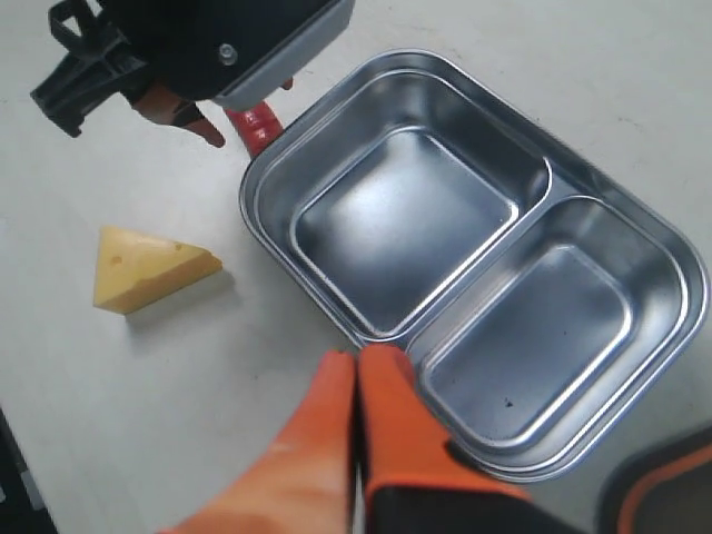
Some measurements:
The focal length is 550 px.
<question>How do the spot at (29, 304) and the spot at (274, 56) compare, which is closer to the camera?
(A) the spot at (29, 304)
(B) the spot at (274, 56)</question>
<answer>B</answer>
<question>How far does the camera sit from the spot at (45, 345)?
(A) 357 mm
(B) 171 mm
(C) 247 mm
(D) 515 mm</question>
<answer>A</answer>
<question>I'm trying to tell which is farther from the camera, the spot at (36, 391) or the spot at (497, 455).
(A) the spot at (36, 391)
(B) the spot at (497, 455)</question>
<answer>A</answer>
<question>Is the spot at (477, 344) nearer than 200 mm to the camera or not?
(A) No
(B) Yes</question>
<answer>A</answer>
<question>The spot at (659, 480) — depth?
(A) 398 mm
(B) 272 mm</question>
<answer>B</answer>
